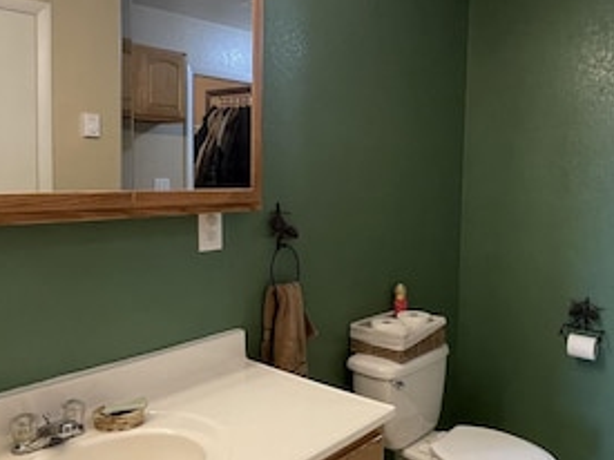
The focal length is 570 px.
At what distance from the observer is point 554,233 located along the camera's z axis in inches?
97.6

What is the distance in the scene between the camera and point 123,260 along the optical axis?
142 cm

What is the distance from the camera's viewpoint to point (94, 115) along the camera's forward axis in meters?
1.28

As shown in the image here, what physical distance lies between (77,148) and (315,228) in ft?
2.97

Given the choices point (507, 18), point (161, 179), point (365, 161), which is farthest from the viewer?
point (507, 18)

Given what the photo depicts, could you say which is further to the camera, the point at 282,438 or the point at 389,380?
the point at 389,380

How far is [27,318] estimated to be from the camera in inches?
49.1

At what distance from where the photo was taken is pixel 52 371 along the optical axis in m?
1.30

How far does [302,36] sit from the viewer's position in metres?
1.83

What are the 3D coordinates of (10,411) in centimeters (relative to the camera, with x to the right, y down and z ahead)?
(-62, 38, 121)

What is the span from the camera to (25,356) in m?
1.25

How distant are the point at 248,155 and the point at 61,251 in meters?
0.57

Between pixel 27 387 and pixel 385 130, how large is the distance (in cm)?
151

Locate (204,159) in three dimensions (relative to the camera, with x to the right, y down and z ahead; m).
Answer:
(-0.27, -0.19, 1.52)

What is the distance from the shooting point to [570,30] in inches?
93.3

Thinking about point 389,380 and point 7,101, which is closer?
point 7,101

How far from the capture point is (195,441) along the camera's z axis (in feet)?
4.08

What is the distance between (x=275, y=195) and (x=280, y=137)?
0.18m

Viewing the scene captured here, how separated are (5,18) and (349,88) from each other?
3.83 feet

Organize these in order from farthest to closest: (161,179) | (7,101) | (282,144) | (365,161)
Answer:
(365,161), (282,144), (161,179), (7,101)

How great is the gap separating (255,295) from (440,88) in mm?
1347

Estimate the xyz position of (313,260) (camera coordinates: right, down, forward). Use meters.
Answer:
(0.02, 0.10, 1.97)
